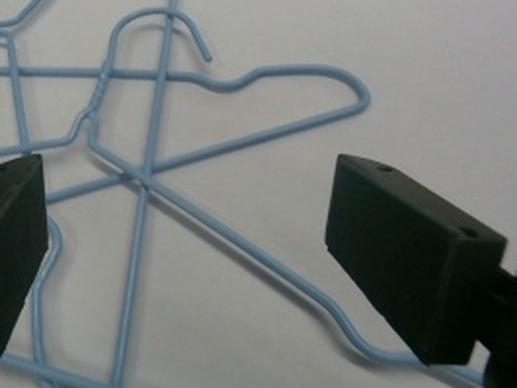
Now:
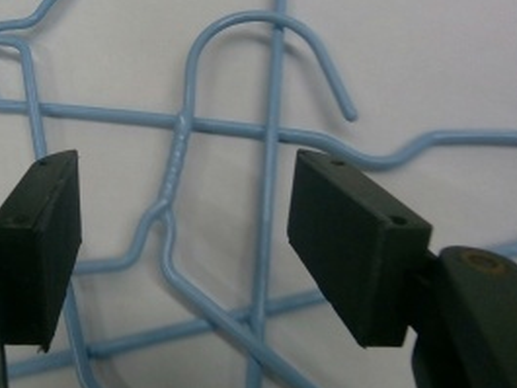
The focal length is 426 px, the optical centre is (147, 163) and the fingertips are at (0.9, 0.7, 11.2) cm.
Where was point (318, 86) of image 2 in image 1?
[192, 48]
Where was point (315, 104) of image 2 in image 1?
[190, 58]
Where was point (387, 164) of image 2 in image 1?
[232, 87]
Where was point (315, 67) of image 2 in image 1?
[190, 38]
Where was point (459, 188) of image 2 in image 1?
[275, 97]
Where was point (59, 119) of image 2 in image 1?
[30, 77]
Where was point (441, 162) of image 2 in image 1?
[266, 85]
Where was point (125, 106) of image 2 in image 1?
[73, 67]
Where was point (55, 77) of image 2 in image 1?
[29, 54]
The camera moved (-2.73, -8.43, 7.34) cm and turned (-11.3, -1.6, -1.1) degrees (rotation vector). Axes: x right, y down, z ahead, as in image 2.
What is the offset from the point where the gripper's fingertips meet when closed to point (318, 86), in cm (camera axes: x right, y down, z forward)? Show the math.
Same point in image 1: (192, 48)
Lens distortion: small
Corrected for the turn = (192, 48) rotated by (11.3, 1.6, 1.1) degrees = (211, -48)
Disparity in y = -48 - 86 = -134 px
Pixels from centre = -48 - 163 = -211 px
Depth = (focal length * move down - pixels from centre * move ahead) / disparity = (426 * (-8.43) - (-211) * 7.34) / (-134) = (-3591.18 - (-1548.74)) / (-134) = -2042.44 / (-134) = 15.2 cm
Right of the camera = (x - centre x) * depth / focal length = (318 - 147) * 15.2 / 426 = 6.1 cm
Down from the camera = (y - centre y) * depth / focal length = (86 - 163) * 15.2 / 426 = -2.7 cm
Offset = (right, down, depth) - fingertips = (6.1, -2.7, 15.2) - (0.9, 0.7, 11.2) = (5.2, -3.4, 4.0) cm
Between the fingers? no
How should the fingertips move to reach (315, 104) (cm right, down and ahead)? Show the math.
Same point in image 1: (190, 58)
Lens distortion: small
Corrected for the turn = (190, 58) rotated by (11.3, 1.6, 1.1) degrees = (209, -36)
Disparity in y = -36 - 104 = -140 px
Pixels from centre = -36 - 163 = -199 px
Depth = (focal length * move down - pixels from centre * move ahead) / disparity = (426 * (-8.43) - (-199) * 7.34) / (-140) = (-3591.18 - (-1460.66)) / (-140) = -2130.52 / (-140) = 15.2 cm
Right of the camera = (x - centre x) * depth / focal length = (315 - 147) * 15.2 / 426 = 6.0 cm
Down from the camera = (y - centre y) * depth / focal length = (104 - 163) * 15.2 / 426 = -2.1 cm
Offset = (right, down, depth) - fingertips = (6.0, -2.1, 15.2) - (0.9, 0.7, 11.2) = (5.1, -2.8, 4.0) cm
Between the fingers? no
